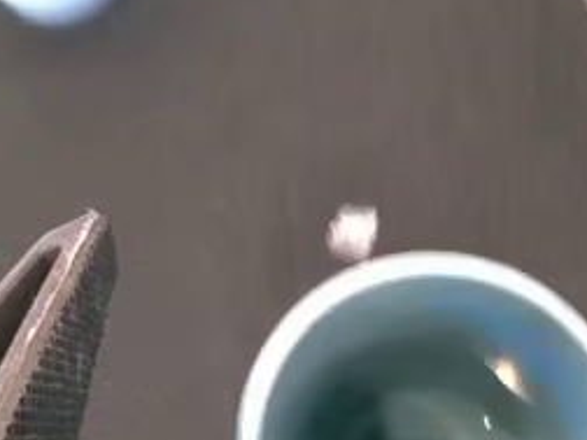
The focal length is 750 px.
Estimate the distance from the camera to point (532, 71). Give it in inches. 11.0 inches.
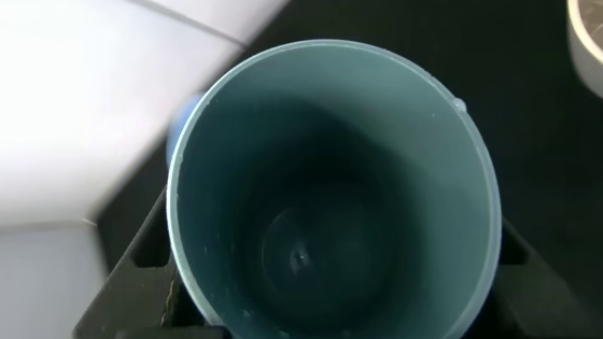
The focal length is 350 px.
Estimate the distance from the camera to point (447, 2). Give it in inches. 10.0 inches.
